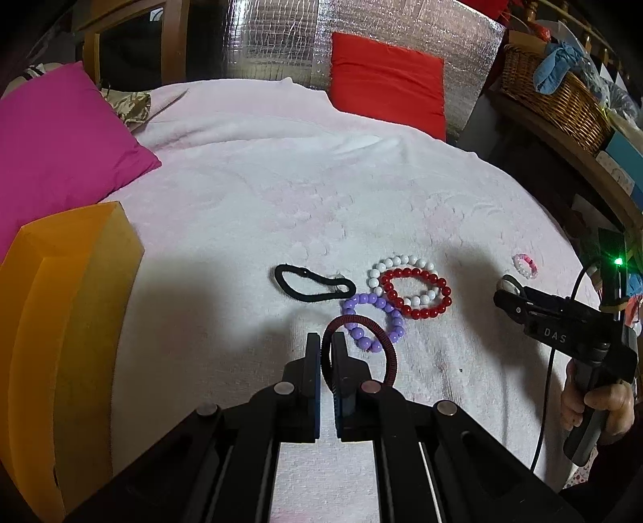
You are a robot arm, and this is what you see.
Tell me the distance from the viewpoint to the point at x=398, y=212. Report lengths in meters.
0.277 m.

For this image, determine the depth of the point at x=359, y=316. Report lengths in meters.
Estimated at 0.142 m.

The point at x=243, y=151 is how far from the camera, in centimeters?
Somewhere near 33.5 cm.

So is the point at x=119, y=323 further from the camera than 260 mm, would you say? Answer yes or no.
no

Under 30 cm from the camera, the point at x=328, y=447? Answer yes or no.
yes

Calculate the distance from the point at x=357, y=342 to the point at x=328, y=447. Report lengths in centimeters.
I get 8.0 cm.

